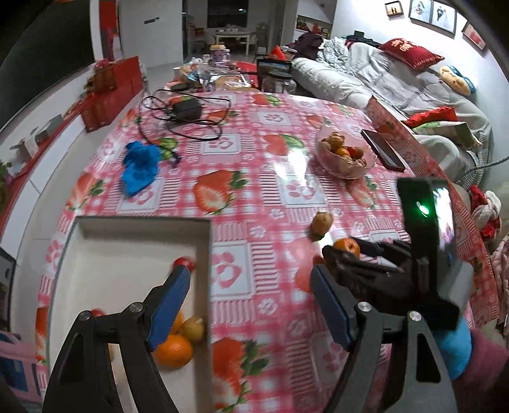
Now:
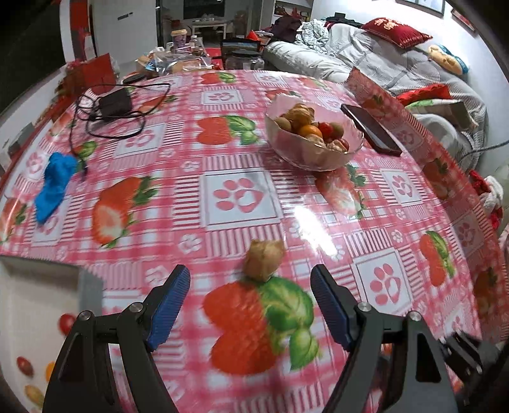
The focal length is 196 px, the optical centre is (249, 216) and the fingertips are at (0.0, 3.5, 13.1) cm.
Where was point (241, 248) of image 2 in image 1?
[307, 219]
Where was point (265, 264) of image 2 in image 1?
[325, 224]
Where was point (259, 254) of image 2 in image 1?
[322, 218]
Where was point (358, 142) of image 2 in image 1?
[373, 161]
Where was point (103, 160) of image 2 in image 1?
[191, 155]
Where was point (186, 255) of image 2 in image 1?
[275, 220]
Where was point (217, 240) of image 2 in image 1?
[292, 213]
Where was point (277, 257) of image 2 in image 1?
[330, 223]
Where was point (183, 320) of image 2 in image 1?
[277, 257]
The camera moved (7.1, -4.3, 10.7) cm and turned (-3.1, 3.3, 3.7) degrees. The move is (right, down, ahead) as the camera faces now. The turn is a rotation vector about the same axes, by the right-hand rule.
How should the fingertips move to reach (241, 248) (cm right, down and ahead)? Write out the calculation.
In image 1: (307, 219)
Lens distortion: small
Without the rotation = (307, 219) rotated by (3.1, -3.3, -3.7) degrees = (295, 205)
Parallax in x = 295 - 241 = 54 px
Pixels from centre = 295 - 249 = 46 px
Depth = (focal length * move right - pixels from centre * move ahead) / parallax = (196 * 7.1 - 46 * 10.7) / 54 = (1391.6 - 492.2) / 54 = 899.4 / 54 = 16.7 cm
Right of the camera = (x - centre x) * depth / focal length = (241 - 249) * 16.7 / 196 = -0.7 cm
Down from the camera = (y - centre y) * depth / focal length = (248 - 216) * 16.7 / 196 = 2.7 cm
From the fingertips = (right, down, depth) - fingertips = (-0.7, 2.7, 16.7) - (0.0, 3.5, 13.1) = (-0.7, -0.8, 3.6) cm
Is that point where the fingertips would close? no
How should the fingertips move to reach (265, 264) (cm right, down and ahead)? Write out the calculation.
In image 1: (325, 224)
Lens distortion: small
Without the rotation = (325, 224) rotated by (3.1, -3.3, -3.7) degrees = (312, 209)
Parallax in y = 209 - 264 = -55 px
Pixels from centre = 209 - 216 = -7 px
Depth = (focal length * move down - pixels from centre * move ahead) / parallax = (196 * (-4.3) - (-7) * 10.7) / (-55) = (-842.8 - (-74.9)) / (-55) = -767.9 / (-55) = 14.0 cm
Right of the camera = (x - centre x) * depth / focal length = (265 - 249) * 14.0 / 196 = 1.1 cm
Down from the camera = (y - centre y) * depth / focal length = (264 - 216) * 14.0 / 196 = 3.4 cm
From the fingertips = (right, down, depth) - fingertips = (1.1, 3.4, 14.0) - (0.0, 3.5, 13.1) = (1.1, -0.1, 0.9) cm
Is that point where the fingertips would close? maybe
